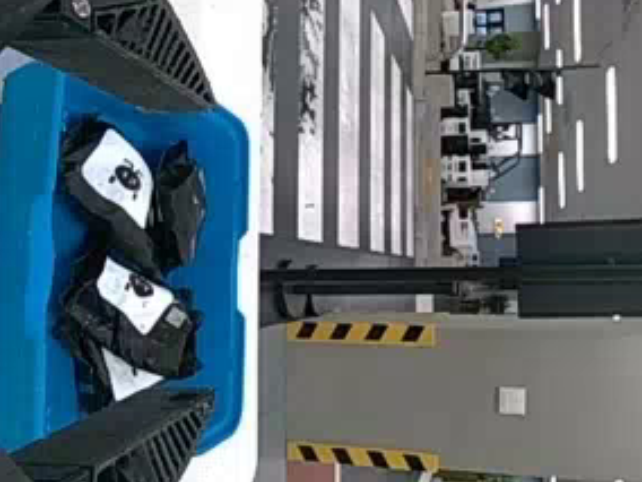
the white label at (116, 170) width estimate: 6.0 centimetres
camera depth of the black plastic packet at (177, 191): 43.3 centimetres
